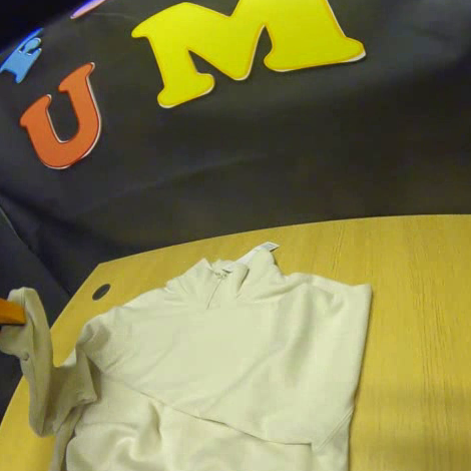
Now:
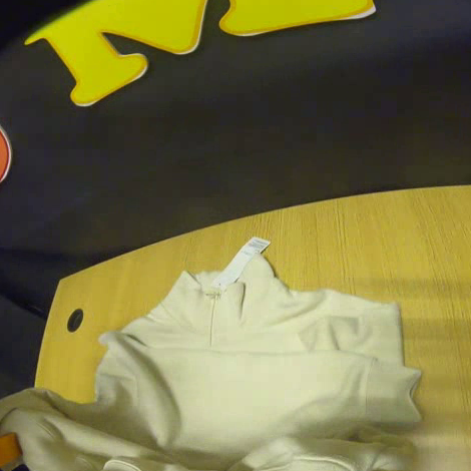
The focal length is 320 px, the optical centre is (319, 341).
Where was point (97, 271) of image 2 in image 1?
[133, 259]
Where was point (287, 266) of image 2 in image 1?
[287, 263]
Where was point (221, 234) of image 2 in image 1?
[241, 240]
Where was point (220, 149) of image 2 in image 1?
[254, 163]
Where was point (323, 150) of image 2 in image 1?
[332, 172]
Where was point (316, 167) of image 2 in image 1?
[326, 188]
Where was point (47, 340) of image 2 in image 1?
[71, 304]
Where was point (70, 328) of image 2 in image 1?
[95, 297]
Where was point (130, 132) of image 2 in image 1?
[191, 138]
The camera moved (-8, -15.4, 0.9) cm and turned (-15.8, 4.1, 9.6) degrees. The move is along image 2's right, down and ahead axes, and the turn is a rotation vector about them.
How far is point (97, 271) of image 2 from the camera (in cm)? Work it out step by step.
Match in image 1: (133, 259)
Lens distortion: too large to triangulate
Estimated depth: about 58.3 cm
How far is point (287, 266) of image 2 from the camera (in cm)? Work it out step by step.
Match in image 1: (287, 263)
Lens distortion: too large to triangulate
Estimated depth: about 46.5 cm
